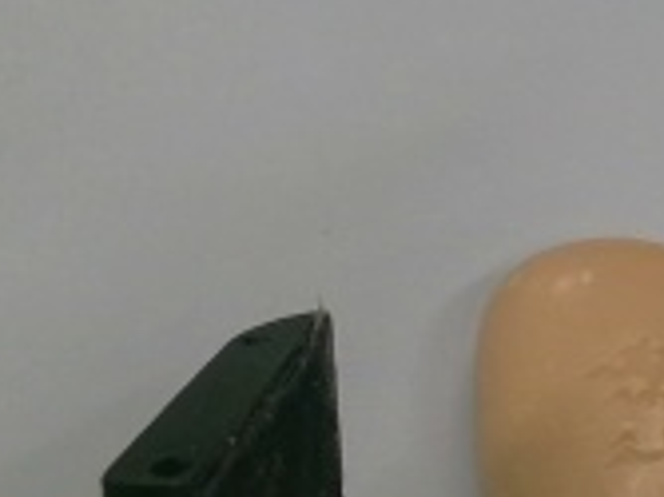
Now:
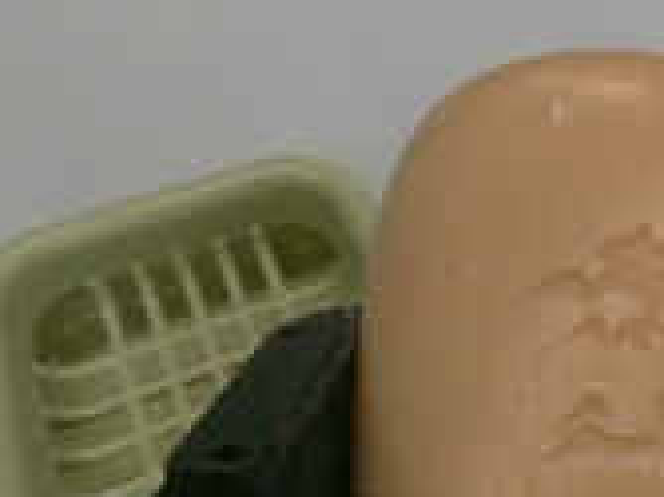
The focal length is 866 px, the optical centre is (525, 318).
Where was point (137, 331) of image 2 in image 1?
out of view
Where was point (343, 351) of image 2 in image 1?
on the gripper
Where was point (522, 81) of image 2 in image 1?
moved
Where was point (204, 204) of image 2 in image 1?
out of view
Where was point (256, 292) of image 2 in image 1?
out of view
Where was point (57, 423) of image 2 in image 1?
out of view
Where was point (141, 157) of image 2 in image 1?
out of view
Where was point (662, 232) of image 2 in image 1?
moved
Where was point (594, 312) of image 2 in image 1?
moved
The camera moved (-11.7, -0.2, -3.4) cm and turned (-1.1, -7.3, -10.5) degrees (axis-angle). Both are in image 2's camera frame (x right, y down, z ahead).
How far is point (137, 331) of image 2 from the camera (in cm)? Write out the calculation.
Same point in image 1: out of view, so can't triangulate
Estimated depth ≈ 18.4 cm
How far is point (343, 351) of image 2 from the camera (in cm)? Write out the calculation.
Same point in image 1: it moves with the camera, so can't triangulate
Estimated depth ≈ 8.8 cm
